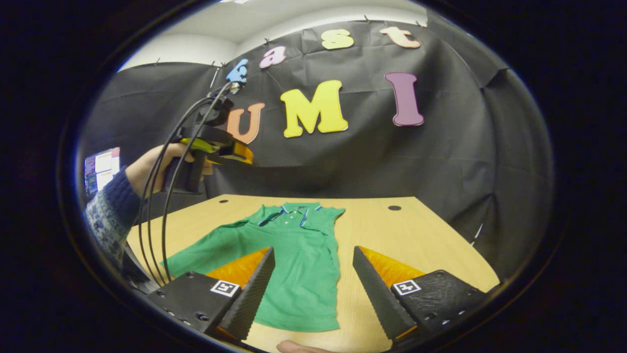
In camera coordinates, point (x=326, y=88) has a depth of 67.6 cm.
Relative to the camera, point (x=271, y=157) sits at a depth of 84.7 cm.
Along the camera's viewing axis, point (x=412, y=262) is 24.0 cm out.
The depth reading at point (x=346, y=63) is 61.3 cm.
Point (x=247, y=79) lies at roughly 86.9 cm from the camera.
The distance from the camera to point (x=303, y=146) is 77.6 cm.
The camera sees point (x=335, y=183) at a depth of 77.2 cm.
